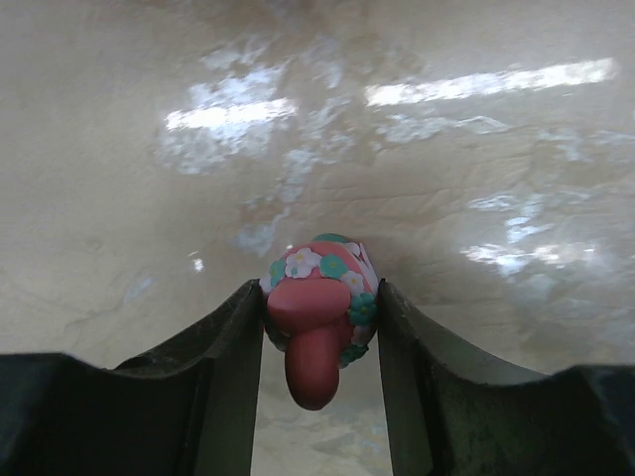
How far are the pincers' tips from the small pink flower-rimmed plastic figurine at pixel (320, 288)? Tell me briefly.
Approximately 30 millimeters.
